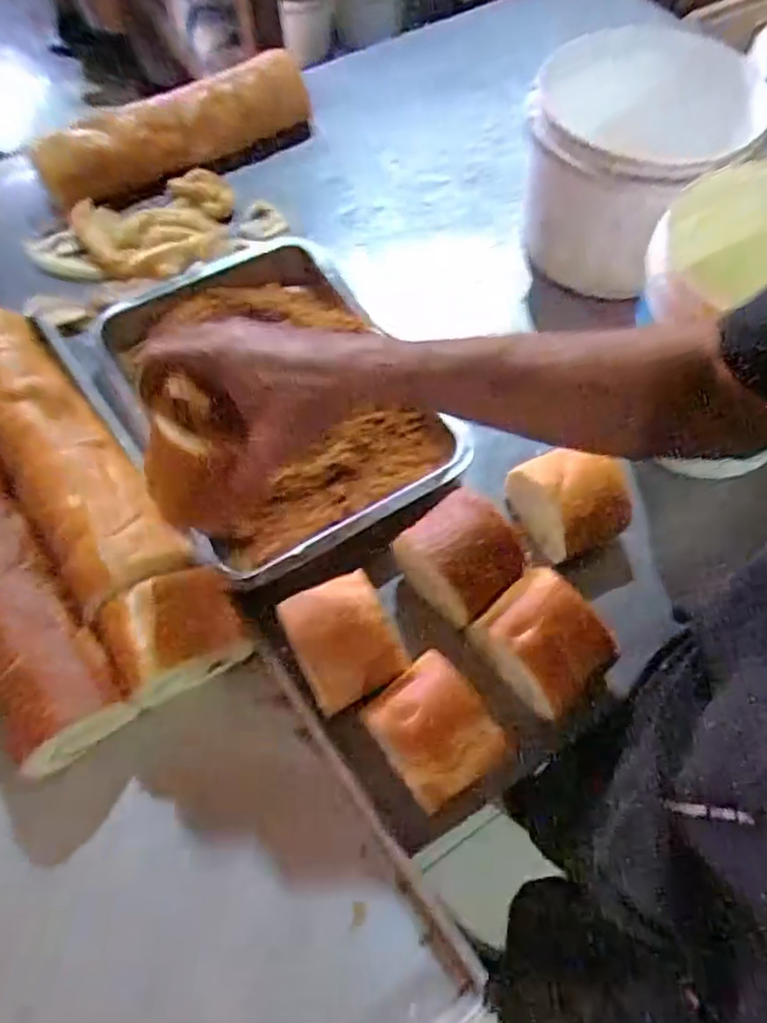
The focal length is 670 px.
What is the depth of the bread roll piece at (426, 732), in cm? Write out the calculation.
Edges: (397, 679), (476, 784)
True size ≈ 9.4 cm
Size in pixels = √((476 − 397)² + (784 − 679)²) = 131 px
Distance = focal length × true size / size in pixels = 670 × 9.4 / 131 = 48.1 cm
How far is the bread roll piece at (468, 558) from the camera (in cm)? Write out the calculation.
Edges: (418, 594), (505, 517)
True size ≈ 9.2 cm
Size in pixels = √((505 − 418)² + (594 − 517)²) = 116 px
Distance = focal length × true size / size in pixels = 670 × 9.2 / 116 = 53.1 cm
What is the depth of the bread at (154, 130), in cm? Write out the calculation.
Edges: (41, 181), (306, 88)
True size ≈ 33.9 cm
Size in pixels = √((306 − 41)² + (181 − 88)²) = 281 px
Distance = focal length × true size / size in pixels = 670 × 33.9 / 281 = 80.8 cm
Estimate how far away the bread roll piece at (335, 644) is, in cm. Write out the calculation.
Edges: (317, 586), (370, 695)
True size ≈ 9.1 cm
Size in pixels = √((370 − 317)² + (695 − 586)²) = 121 px
Distance = focal length × true size / size in pixels = 670 × 9.1 / 121 = 50.4 cm
